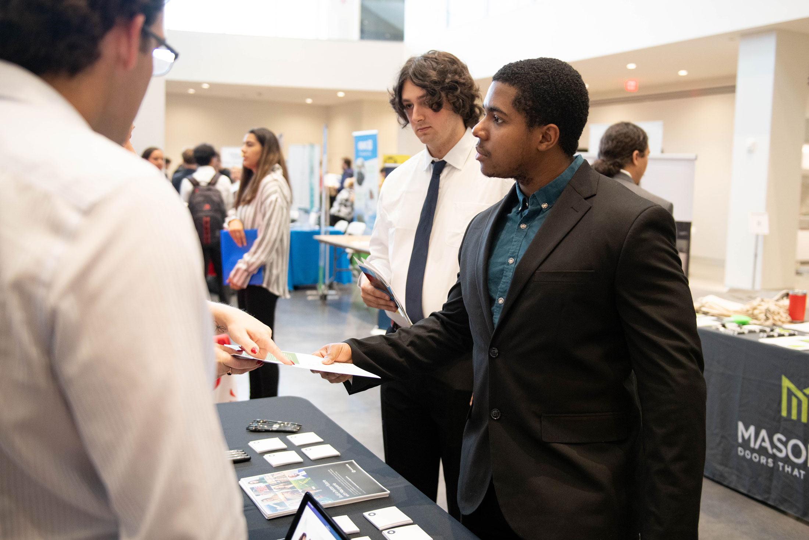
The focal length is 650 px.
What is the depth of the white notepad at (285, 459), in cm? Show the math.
Opposite edges: (266, 460), (299, 455)
Actual size ≈ 8.4 cm
Apparent size = √((299 - 266)² + (460 - 455)²) = 33 px
Distance = focal length × actual size / apparent size = 650 × 8.4 / 33 = 165.5 cm
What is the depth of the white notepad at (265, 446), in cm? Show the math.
Opposite edges: (248, 443), (286, 447)
Actual size ≈ 10.4 cm
Apparent size = √((286 - 248)² + (447 - 443)²) = 38 px
Distance = focal length × actual size / apparent size = 650 × 10.4 / 38 = 177.9 cm
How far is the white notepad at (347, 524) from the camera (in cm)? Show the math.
Opposite edges: (335, 516), (353, 537)
Actual size ≈ 5.6 cm
Apparent size = √((353 - 335)² + (537 - 516)²) = 28 px
Distance = focal length × actual size / apparent size = 650 × 5.6 / 28 = 130.0 cm
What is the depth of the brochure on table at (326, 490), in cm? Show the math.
Opposite edges: (239, 480), (389, 493)
Actual size ≈ 34.4 cm
Apparent size = √((389 - 239)² + (493 - 480)²) = 151 px
Distance = focal length × actual size / apparent size = 650 × 34.4 / 151 = 148.1 cm
